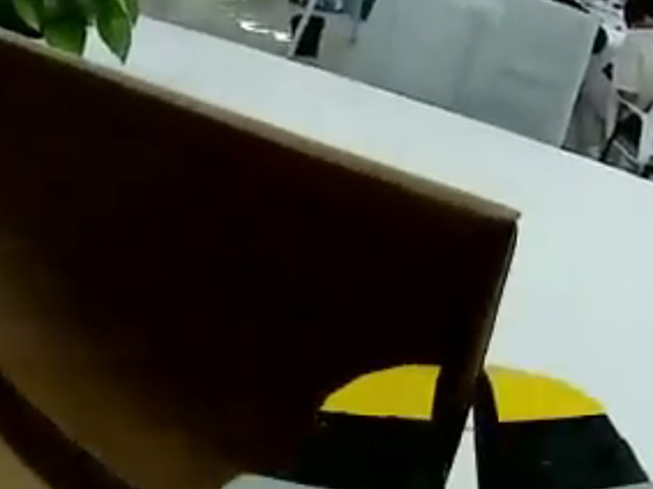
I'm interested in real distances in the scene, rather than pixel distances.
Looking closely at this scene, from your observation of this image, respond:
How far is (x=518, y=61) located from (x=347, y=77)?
0.354 m

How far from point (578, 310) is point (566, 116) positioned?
0.493 m

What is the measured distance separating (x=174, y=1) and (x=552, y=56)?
464.0 cm

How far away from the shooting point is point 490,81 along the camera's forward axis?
2.743 ft

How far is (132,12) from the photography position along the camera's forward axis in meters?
0.575

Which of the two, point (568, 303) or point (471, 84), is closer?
point (568, 303)

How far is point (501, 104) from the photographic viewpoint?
0.834m

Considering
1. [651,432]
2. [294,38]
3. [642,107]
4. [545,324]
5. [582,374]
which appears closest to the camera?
[651,432]

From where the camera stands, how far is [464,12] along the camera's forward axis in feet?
2.732

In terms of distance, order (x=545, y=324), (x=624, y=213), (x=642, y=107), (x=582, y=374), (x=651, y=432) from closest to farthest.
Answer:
1. (x=651, y=432)
2. (x=582, y=374)
3. (x=545, y=324)
4. (x=624, y=213)
5. (x=642, y=107)

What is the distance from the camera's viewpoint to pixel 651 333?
0.410 metres

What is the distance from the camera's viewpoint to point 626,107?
1889mm

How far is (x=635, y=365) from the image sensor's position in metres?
0.377

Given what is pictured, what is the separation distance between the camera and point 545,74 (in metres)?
0.785

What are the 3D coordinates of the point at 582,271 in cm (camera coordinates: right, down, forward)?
(28.1, 3.9, 49.1)

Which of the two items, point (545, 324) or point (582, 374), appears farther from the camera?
point (545, 324)

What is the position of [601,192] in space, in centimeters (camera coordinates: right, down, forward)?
(41.7, -6.9, 65.7)

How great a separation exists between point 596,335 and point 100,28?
67.7 cm

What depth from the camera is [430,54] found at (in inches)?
34.59

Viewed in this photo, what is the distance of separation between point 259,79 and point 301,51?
9.100 ft

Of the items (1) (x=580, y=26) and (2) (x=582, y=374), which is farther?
(1) (x=580, y=26)

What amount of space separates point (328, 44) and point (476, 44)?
2977mm

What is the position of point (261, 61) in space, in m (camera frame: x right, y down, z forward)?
(-0.141, -0.362, 0.933)
